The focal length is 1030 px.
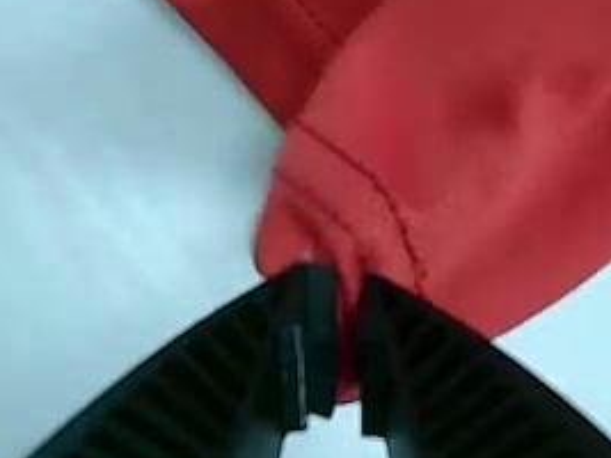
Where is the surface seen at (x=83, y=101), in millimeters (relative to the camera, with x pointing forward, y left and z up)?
(192, 40, 23)

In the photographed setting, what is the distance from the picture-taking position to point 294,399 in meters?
0.124

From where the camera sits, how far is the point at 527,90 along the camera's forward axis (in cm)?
16.3

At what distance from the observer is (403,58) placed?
16.4cm

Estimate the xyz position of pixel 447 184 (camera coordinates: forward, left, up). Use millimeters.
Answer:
(165, -23, 7)

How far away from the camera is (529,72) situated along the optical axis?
163 mm

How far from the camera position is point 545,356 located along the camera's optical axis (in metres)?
0.218

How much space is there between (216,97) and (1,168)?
0.043 m

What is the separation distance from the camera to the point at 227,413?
10.9 centimetres

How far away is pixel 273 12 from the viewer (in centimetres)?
18.1

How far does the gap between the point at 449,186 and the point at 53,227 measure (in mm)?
82

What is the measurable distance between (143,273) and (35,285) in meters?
0.021

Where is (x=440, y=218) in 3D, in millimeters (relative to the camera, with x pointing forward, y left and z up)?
(167, -22, 2)

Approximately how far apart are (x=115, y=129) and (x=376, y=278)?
7.5 cm

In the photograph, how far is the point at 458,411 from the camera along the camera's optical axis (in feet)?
0.350

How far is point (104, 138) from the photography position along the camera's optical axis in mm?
195

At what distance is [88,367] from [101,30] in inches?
2.86
